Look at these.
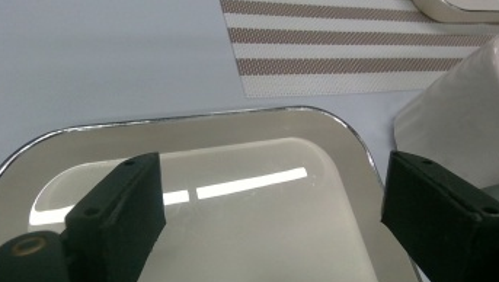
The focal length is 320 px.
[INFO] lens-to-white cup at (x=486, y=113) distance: 13.5 centimeters.
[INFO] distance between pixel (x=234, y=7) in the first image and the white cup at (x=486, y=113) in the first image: 14.5 centimeters.
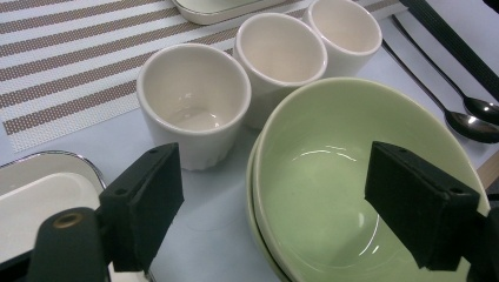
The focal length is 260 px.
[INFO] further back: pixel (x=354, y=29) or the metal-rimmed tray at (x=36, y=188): Pixel (x=354, y=29).
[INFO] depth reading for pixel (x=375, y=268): 14.9 centimeters.
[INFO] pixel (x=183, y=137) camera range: 13.4 centimeters.
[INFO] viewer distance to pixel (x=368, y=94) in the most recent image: 14.9 centimeters.
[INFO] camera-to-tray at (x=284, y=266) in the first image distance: 13.6 centimeters.
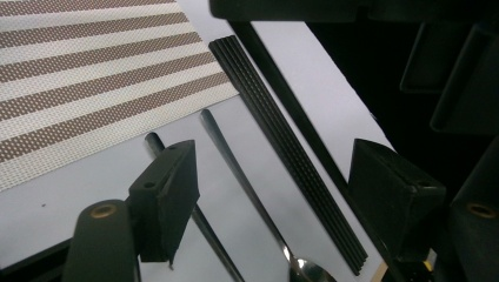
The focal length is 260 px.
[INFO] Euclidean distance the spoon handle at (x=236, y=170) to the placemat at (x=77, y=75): 12.7 centimeters.
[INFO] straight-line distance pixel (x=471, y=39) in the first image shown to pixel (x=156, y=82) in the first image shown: 25.4 centimeters.
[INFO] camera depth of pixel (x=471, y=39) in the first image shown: 26.0 centimeters.
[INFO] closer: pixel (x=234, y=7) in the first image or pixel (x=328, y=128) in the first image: Pixel (x=328, y=128) in the first image.
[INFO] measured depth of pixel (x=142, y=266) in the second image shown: 6.9 centimeters.
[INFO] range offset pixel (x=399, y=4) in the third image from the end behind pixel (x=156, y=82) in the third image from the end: 9.1 centimeters.
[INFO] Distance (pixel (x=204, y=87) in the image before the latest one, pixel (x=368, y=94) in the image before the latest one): 10.8 centimeters.
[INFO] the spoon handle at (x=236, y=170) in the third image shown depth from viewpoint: 19.9 centimeters.
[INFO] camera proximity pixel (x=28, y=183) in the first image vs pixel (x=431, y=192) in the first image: Pixel (x=431, y=192) in the first image.
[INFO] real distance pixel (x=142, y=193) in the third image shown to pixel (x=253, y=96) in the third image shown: 17.6 centimeters.
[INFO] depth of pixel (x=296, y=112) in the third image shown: 25.8 centimeters.
